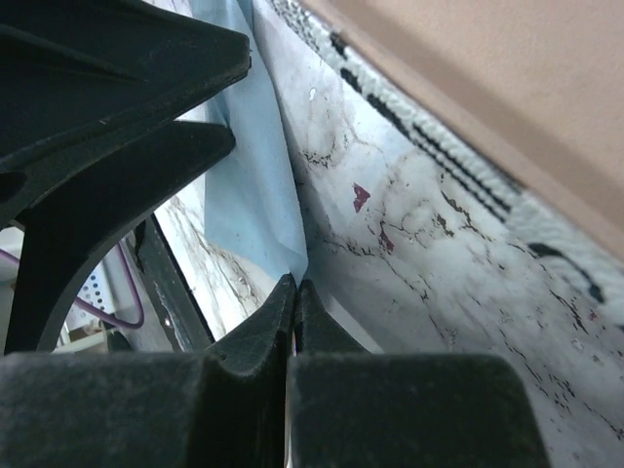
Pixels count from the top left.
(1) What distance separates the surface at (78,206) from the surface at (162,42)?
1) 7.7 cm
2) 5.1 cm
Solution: 1
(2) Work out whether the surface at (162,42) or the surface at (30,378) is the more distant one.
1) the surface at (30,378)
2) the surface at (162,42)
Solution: 2
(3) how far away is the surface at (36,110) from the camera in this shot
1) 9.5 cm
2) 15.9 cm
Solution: 1
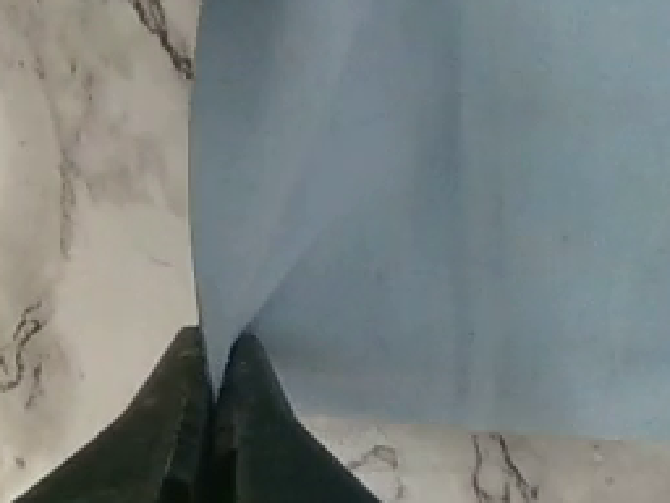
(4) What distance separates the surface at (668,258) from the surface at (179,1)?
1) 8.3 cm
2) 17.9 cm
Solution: 1
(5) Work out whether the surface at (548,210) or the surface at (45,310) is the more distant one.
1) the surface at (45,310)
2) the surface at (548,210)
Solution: 1
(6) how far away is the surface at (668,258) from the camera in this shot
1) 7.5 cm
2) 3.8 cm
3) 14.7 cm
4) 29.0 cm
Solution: 3
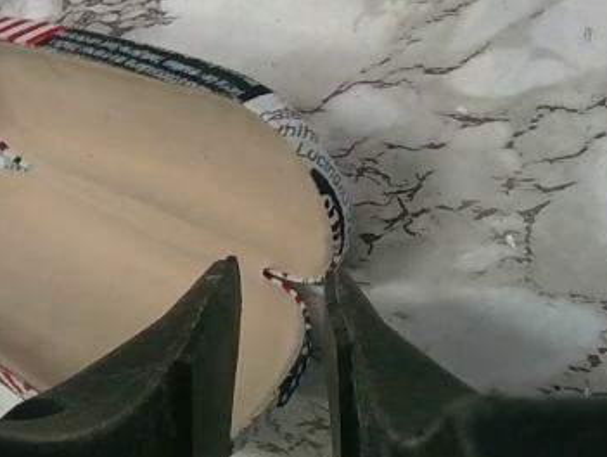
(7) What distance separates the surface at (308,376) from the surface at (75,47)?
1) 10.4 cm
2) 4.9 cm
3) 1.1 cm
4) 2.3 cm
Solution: 1
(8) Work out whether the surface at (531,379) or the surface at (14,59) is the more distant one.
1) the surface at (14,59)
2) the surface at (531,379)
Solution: 1
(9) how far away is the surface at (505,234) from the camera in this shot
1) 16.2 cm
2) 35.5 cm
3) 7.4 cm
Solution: 1
